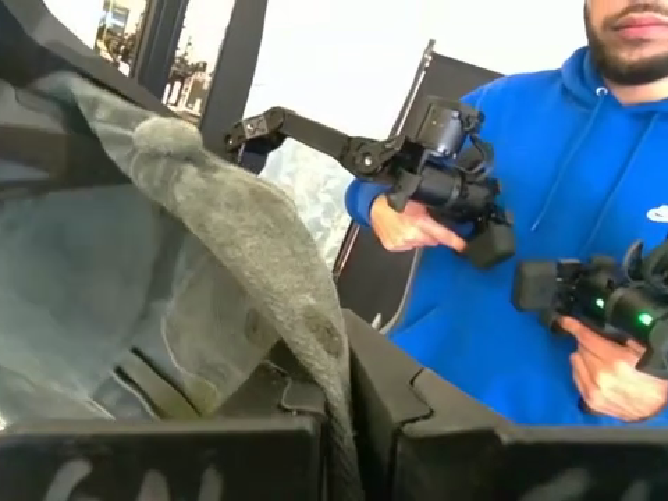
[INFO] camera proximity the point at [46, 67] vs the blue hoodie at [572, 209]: the point at [46, 67]
